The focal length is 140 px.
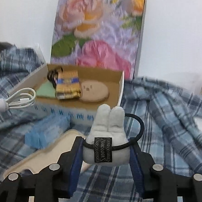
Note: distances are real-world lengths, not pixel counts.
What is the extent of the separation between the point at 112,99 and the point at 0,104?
0.243 metres

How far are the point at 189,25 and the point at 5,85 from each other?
0.592 metres

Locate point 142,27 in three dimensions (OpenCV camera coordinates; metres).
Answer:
(0.132, -0.233, 0.388)

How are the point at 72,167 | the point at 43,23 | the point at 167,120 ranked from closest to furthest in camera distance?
the point at 72,167 < the point at 167,120 < the point at 43,23

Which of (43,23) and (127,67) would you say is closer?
(127,67)

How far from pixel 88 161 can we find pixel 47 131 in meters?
0.111

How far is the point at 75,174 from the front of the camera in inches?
3.16

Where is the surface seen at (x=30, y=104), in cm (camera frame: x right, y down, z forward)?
(-10.2, 0.5, 18.7)

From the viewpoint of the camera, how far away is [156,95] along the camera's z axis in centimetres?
29.9

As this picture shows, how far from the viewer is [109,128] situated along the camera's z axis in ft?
0.379

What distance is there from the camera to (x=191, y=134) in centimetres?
22.1

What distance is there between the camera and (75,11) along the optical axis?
39.1 cm

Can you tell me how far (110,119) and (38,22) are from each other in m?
0.570

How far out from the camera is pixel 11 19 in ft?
1.667

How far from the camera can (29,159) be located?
0.180 m

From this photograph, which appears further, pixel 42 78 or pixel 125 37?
pixel 42 78

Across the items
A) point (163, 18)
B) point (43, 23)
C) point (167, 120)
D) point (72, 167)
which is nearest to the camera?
point (72, 167)

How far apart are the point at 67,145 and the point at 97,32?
0.334 meters

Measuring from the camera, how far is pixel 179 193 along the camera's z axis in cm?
5.9

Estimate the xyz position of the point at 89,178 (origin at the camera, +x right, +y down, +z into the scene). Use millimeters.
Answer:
(-16, 106, 172)

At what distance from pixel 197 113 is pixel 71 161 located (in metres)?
0.326

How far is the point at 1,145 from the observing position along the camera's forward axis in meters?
0.200
